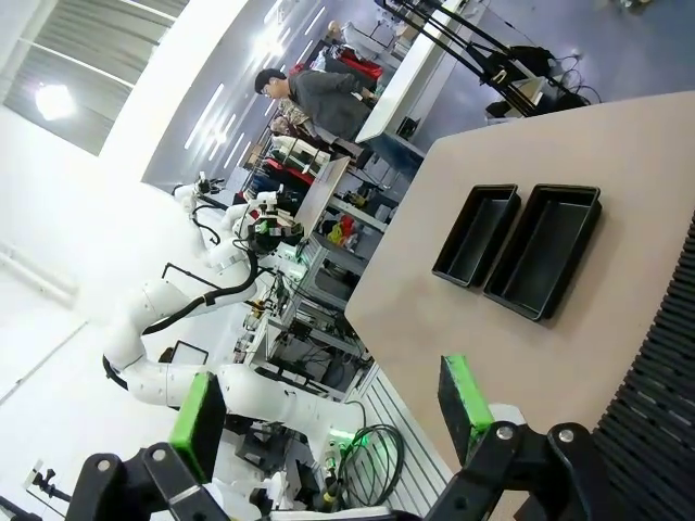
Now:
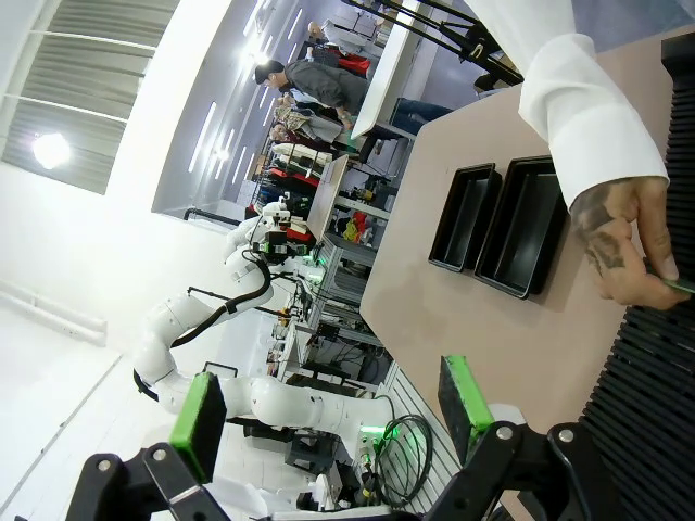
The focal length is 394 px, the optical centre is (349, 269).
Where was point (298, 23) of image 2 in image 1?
[317, 20]
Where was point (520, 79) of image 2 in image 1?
[535, 110]
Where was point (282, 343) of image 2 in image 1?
[252, 334]
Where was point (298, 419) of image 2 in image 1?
[268, 412]
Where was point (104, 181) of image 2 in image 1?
[100, 143]
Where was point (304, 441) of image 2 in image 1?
[257, 436]
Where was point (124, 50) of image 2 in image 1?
[144, 15]
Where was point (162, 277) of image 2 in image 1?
[140, 249]
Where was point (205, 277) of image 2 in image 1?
[185, 257]
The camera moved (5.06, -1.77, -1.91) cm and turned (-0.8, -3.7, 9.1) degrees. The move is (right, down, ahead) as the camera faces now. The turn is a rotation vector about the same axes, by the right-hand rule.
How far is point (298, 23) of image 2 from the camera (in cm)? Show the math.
Match in image 1: (317, 20)
Lens distortion: too large to triangulate
Depth ≈ 680.7 cm
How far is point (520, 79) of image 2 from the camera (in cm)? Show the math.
Match in image 1: (535, 110)
Lens distortion: too large to triangulate
Depth ≈ 139.8 cm
